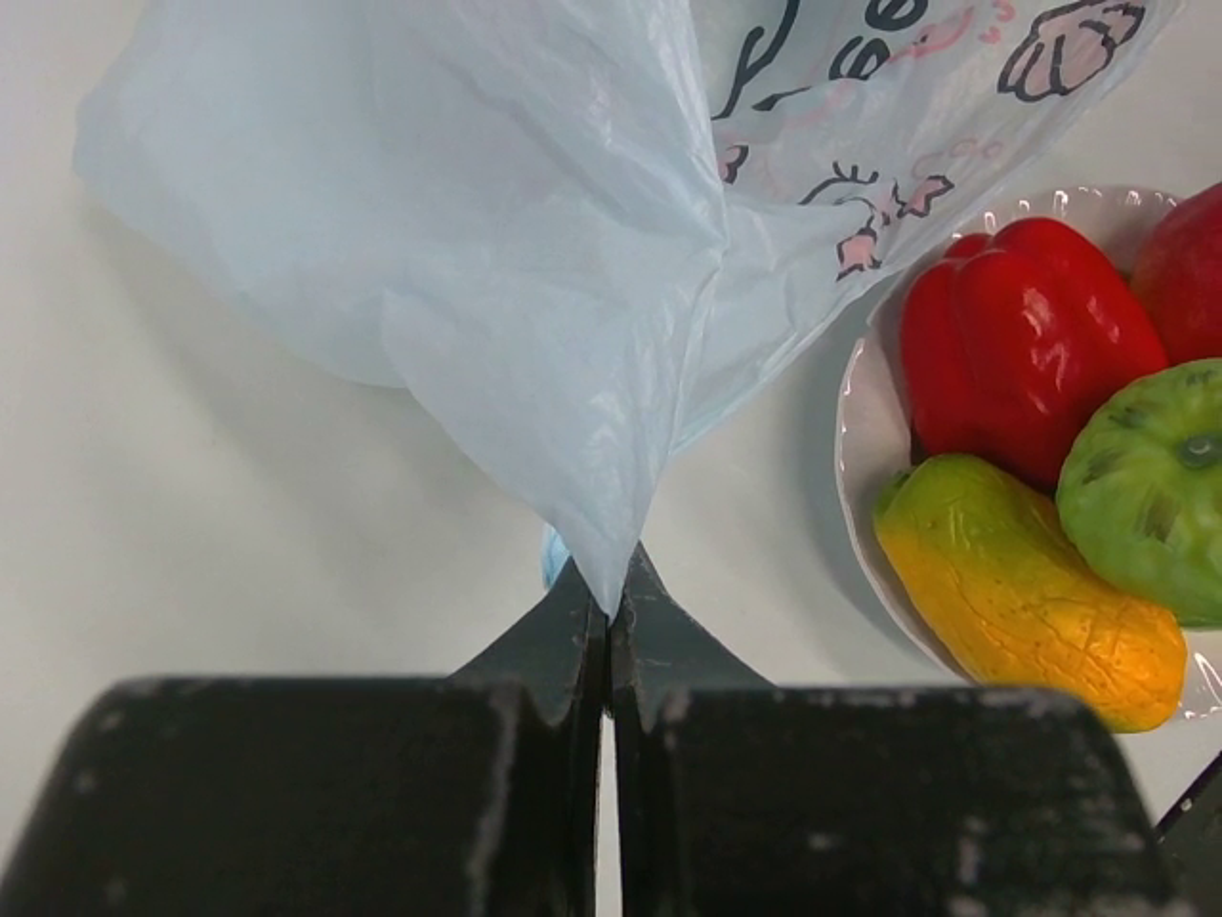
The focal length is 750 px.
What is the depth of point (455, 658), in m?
0.311
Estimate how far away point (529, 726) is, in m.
0.041
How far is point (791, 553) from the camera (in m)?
0.317
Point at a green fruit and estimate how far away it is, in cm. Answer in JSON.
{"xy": [1138, 495], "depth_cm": 19.5}
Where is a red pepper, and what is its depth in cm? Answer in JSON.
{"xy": [1024, 329], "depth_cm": 23.7}
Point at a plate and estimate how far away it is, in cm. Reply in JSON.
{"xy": [1114, 218], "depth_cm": 29.5}
